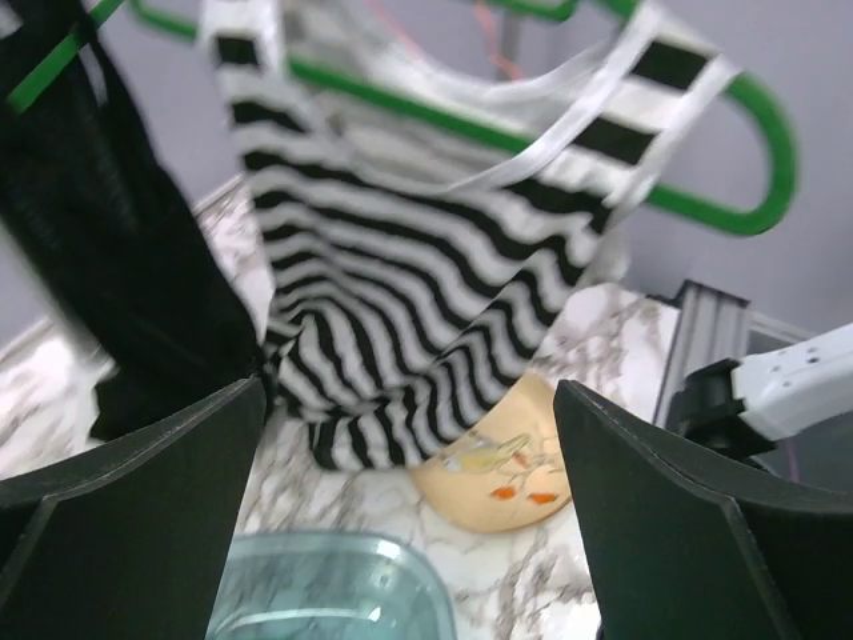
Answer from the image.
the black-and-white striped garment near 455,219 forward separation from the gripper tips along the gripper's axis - 18.4 cm
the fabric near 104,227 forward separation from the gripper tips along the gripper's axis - 24.7 cm
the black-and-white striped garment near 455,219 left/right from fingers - 2.2 cm to the right
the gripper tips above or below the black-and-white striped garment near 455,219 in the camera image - below
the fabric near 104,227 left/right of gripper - left
